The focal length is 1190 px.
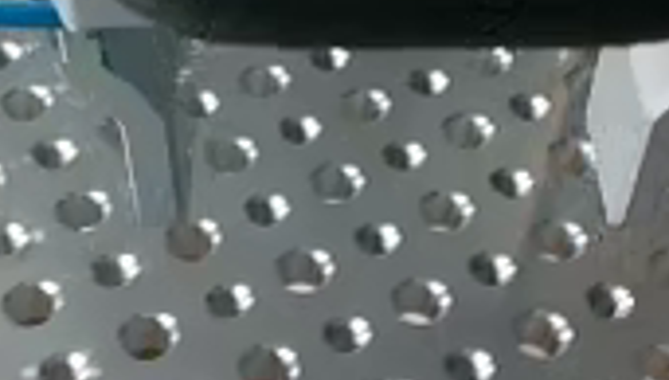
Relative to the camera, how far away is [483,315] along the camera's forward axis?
196mm

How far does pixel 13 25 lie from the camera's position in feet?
0.758

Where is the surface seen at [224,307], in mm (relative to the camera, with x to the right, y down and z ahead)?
(-18, 19, 197)

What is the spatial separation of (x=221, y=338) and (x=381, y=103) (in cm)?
6.0

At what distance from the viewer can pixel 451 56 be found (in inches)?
9.20

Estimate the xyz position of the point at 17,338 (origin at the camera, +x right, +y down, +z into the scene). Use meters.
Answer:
(-0.050, 0.023, 0.188)

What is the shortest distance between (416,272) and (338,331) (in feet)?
0.057

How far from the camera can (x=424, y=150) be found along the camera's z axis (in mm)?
218

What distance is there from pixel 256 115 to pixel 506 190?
48 mm

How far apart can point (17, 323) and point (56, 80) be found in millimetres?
52

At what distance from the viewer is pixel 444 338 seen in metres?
0.193

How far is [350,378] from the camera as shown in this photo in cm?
18.7

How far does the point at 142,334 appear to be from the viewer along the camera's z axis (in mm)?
193

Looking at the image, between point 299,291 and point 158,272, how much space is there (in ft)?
0.077

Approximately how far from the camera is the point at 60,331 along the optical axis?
18.9 centimetres

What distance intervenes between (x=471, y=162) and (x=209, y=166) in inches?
1.87

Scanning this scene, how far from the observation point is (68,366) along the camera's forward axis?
187 mm

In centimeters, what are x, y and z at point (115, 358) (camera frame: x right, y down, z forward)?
(-3.4, 2.6, 18.7)
